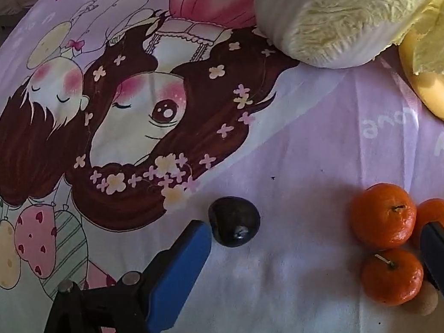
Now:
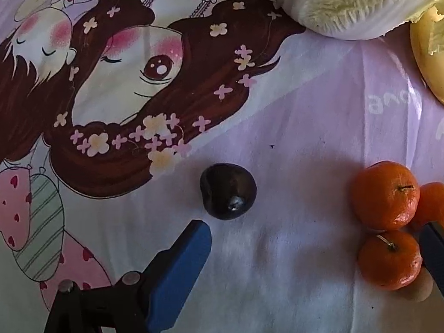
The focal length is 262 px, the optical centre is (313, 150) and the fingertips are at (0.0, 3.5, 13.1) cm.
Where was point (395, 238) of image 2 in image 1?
[394, 255]
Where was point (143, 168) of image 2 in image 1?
[158, 203]
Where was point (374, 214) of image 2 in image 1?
[372, 234]
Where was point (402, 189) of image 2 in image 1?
[396, 209]
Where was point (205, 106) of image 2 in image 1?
[210, 145]
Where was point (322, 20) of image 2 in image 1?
[311, 54]
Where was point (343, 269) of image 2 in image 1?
[348, 289]
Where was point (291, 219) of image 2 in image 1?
[295, 244]
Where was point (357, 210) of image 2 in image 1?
[357, 232]
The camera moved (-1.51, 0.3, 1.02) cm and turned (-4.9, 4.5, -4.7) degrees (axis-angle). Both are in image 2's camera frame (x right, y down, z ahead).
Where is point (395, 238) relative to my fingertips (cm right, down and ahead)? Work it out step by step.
Same point in image 1: (394, 255)
Lens distortion: large, but it has little effect on this depth
Without the rotation = (394, 255) rotated by (4.9, -4.5, 4.7) degrees = (362, 233)
Disparity in x = 362 - 395 = -33 px
Pixels from centre = 362 - 313 = 49 px
Depth = (focal length * move right - pixels from centre * move ahead) / disparity = (262 * (-1.51) - 49 * 1.02) / (-33) = (-395.62 - 49.98) / (-33) = -445.6 / (-33) = 13.5 cm
Right of the camera ≈ 4.6 cm
Down from the camera ≈ 4.9 cm
From the fingertips = (right, down, depth) - fingertips = (4.6, 4.9, 13.5) - (0.0, 3.5, 13.1) = (4.6, 1.4, 0.4) cm
Between the fingers? maybe
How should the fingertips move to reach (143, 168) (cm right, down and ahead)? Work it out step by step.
Same point in image 1: (158, 203)
Lens distortion: too large to triangulate
Depth ≈ 12.7 cm
Right of the camera ≈ -9.7 cm
Down from the camera ≈ 1.0 cm
From the fingertips = (right, down, depth) - fingertips = (-9.7, 1.0, 12.7) - (0.0, 3.5, 13.1) = (-9.7, -2.5, -0.4) cm
Between the fingers? no
